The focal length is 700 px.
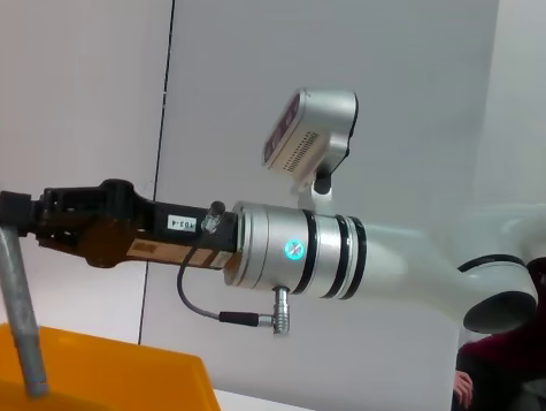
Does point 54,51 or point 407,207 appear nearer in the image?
point 54,51

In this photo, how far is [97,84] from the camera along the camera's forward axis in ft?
2.456

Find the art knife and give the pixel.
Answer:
(17, 310)

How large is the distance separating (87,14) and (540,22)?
5.745 feet

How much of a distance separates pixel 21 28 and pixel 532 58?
183.3cm

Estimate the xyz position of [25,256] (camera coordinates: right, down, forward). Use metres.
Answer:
(-0.233, 0.048, 0.659)

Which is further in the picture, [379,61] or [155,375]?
[379,61]

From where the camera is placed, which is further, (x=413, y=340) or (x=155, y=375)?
(x=413, y=340)

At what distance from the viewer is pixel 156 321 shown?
91.6 cm

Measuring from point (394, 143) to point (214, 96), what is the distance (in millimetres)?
237

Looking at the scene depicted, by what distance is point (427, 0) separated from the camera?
0.843m

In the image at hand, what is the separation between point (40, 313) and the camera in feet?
2.273

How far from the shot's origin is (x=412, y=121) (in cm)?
84.6

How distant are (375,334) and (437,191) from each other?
0.187m

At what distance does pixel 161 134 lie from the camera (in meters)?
0.916

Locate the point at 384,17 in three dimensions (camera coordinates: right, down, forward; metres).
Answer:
(0.134, -0.227, 0.853)

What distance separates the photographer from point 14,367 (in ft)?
1.975

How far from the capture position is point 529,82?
7.005ft
